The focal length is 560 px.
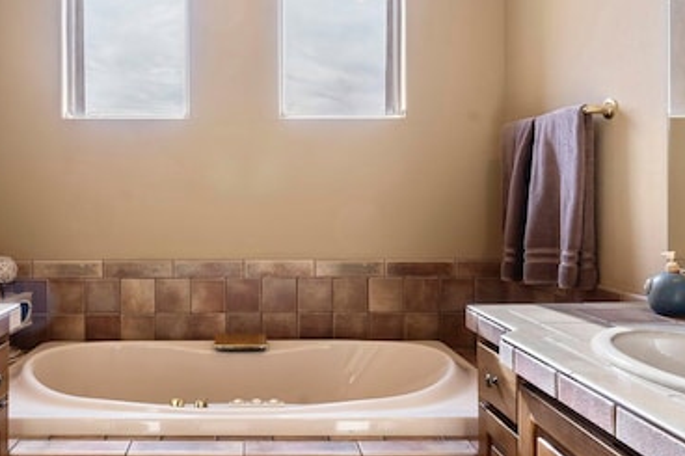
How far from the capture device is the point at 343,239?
256 cm

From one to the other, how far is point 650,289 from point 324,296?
4.23 ft

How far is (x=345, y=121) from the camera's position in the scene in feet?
8.30

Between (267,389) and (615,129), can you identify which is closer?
(615,129)

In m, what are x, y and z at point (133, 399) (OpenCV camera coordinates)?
(-0.89, 0.73, 2.27)

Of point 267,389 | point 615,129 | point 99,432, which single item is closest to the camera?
point 99,432

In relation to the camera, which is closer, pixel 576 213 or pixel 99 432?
pixel 99 432

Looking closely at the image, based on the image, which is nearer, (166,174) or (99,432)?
(99,432)

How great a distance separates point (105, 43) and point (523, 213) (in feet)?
6.47

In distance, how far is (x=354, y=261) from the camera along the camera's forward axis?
101 inches

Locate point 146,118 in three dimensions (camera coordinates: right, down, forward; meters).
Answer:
(-0.88, -0.49, 2.37)

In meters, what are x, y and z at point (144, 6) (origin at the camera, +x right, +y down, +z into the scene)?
(-0.92, -1.02, 2.43)

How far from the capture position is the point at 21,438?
1.46 meters

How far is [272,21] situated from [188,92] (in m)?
0.49

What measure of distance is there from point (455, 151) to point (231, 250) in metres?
1.10

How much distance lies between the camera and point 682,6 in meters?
1.67

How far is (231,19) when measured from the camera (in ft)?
7.93

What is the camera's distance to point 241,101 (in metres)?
2.44

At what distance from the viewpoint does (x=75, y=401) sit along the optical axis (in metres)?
1.61

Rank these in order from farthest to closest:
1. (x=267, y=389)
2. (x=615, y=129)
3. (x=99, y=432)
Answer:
(x=267, y=389)
(x=615, y=129)
(x=99, y=432)

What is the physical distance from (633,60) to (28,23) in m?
2.34

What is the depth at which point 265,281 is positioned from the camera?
8.17 feet

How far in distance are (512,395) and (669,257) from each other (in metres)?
0.61
